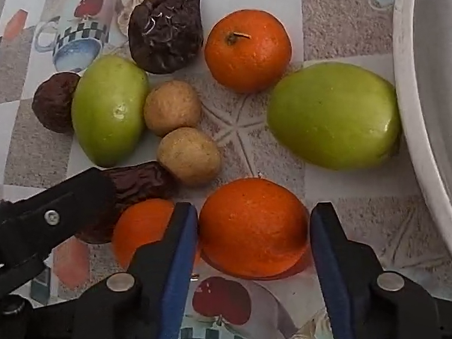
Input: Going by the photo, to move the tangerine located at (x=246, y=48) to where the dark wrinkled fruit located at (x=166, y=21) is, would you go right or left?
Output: left
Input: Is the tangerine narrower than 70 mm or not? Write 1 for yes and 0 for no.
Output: 1
